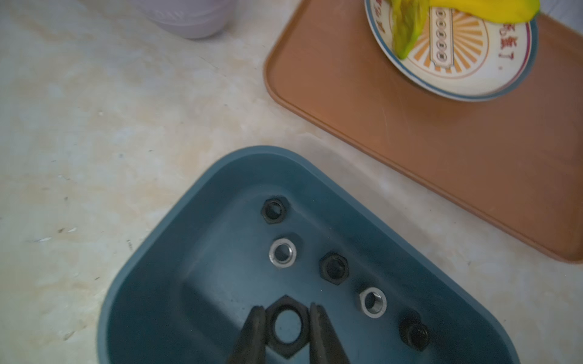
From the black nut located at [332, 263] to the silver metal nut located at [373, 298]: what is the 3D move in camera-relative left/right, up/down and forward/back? Right 3.8 cm, then down 3.1 cm, then forward 0.4 cm.
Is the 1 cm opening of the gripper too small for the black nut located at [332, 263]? Yes.
